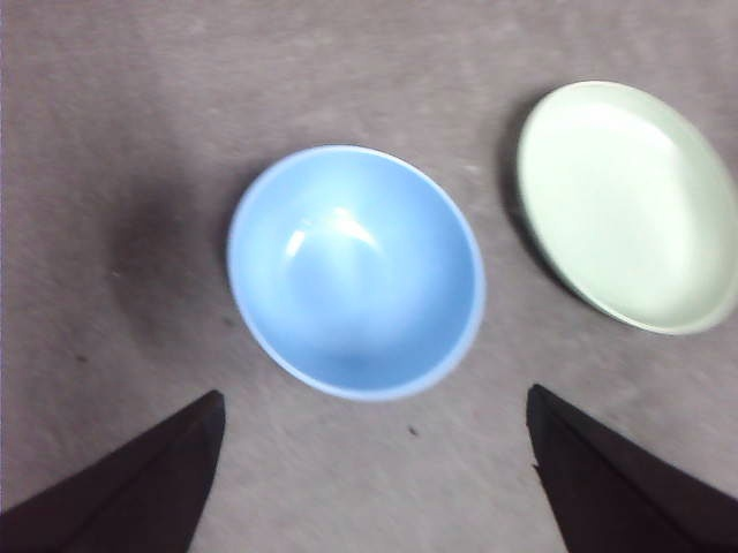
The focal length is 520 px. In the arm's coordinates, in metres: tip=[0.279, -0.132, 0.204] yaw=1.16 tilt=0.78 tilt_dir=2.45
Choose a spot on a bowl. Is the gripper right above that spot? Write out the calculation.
Bowl: at (355, 271)
Going straight down, the gripper lands at: (290, 452)
Error right in the picture ≈ 0.033 m
Error up in the picture ≈ 0.107 m
Picture right, in the arm's axes = (cos(yaw), sin(yaw)) = (cos(1.16), sin(1.16)) = (0.399, 0.917)
Picture up, in the arm's axes = (-sin(yaw), cos(yaw)) = (-0.917, 0.399)
Move = error right × picture right + error up × picture up = 0.033 × (0.399, 0.917) + 0.107 × (-0.917, 0.399) = (-0.085, 0.073) m
Goal = tip + move = (0.279, -0.132) + (-0.085, 0.073) = (0.194, -0.059) m
Length of the move = √((-0.085)² + 0.073²) = 0.112 m
Lined up (within 0.02 m)? 0.112 ≥ 0.02, so no
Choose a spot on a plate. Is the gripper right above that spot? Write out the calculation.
Plate: at (629, 202)
Going straight down, the gripper lands at: (290, 452)
Error right in the picture ≈ 0.256 m
Error up in the picture ≈ 0.192 m
Picture right, in the arm's axes = (cos(yaw), sin(yaw)) = (cos(1.16), sin(1.16)) = (0.399, 0.917)
Picture up, in the arm's axes = (-sin(yaw), cos(yaw)) = (-0.917, 0.399)
Move = error right × picture right + error up × picture up = 0.256 × (0.399, 0.917) + 0.192 × (-0.917, 0.399) = (-0.074, 0.311) m
Goal = tip + move = (0.279, -0.132) + (-0.074, 0.311) = (0.205, 0.179) m
Length of the move = √((-0.074)² + 0.311²) = 0.320 m
Lined up (within 0.02 m)? 0.320 ≥ 0.02, so no
